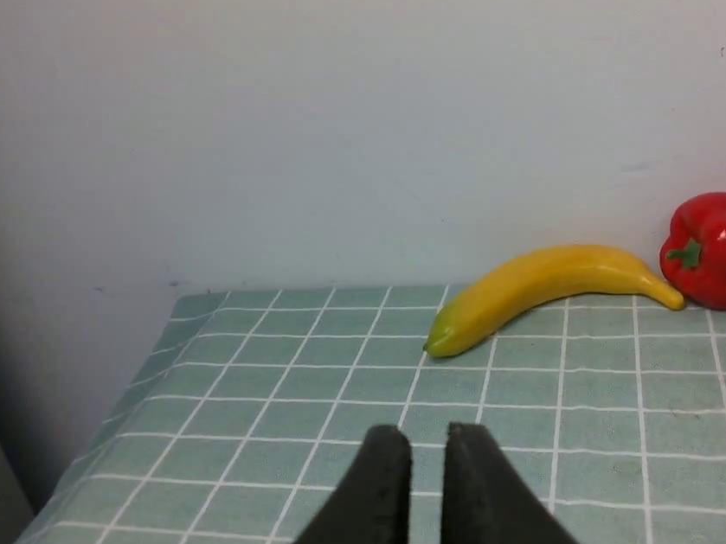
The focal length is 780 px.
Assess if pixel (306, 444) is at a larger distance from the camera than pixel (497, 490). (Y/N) Y
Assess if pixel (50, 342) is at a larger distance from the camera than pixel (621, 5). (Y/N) Y
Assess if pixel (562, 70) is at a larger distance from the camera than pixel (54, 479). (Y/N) N
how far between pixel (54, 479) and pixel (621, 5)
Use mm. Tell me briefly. Straight line: 735 millimetres.
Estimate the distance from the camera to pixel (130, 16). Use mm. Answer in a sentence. It's 591 millimetres away.
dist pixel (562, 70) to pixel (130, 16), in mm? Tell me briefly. ~316 millimetres
